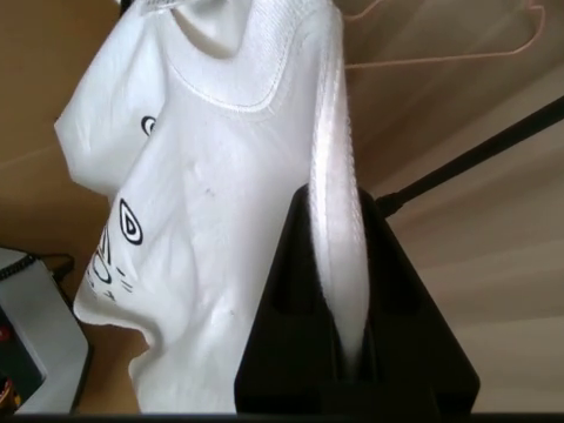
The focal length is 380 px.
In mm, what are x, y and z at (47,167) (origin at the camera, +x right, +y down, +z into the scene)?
(-672, -127, 1123)

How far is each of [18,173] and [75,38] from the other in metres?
0.495

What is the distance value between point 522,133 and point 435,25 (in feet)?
1.118

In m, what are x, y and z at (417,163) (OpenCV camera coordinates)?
(0.293, -0.102, 0.801)

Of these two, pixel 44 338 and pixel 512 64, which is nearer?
pixel 512 64

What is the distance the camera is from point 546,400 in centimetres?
73.6

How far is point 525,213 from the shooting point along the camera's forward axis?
0.653 meters

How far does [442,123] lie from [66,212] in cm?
101.6

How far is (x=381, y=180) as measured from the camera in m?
0.902

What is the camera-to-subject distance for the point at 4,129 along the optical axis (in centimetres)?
110.9

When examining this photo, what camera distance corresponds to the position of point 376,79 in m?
0.787

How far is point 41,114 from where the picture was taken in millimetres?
1159

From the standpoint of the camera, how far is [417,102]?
73.2cm

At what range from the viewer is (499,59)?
22.54 inches

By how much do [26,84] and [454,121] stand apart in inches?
47.38

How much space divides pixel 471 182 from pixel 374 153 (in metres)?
0.240

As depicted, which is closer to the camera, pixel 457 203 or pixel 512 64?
pixel 512 64

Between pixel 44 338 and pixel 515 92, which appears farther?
pixel 44 338

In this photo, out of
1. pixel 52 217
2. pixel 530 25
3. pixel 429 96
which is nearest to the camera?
pixel 530 25

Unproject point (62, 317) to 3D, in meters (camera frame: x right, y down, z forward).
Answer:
(-0.462, 0.225, 0.823)

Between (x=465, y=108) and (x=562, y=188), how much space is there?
20.6 centimetres

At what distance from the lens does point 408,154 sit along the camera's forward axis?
31.87 inches

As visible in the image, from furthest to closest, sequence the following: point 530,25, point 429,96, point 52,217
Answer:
point 52,217 > point 429,96 > point 530,25
